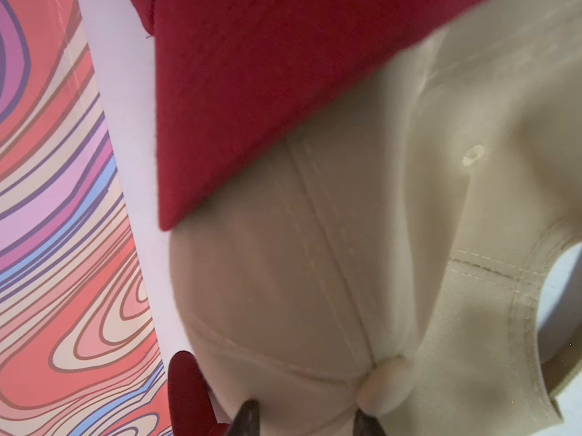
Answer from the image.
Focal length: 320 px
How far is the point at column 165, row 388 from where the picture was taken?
Around 49.5 centimeters

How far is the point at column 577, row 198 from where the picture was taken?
Around 9.8 centimeters

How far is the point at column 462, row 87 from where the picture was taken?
Around 9.5 centimeters

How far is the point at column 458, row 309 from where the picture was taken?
Around 12.8 centimeters

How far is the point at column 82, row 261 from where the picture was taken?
Around 37.4 centimeters

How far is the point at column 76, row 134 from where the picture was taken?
Around 34.5 centimeters

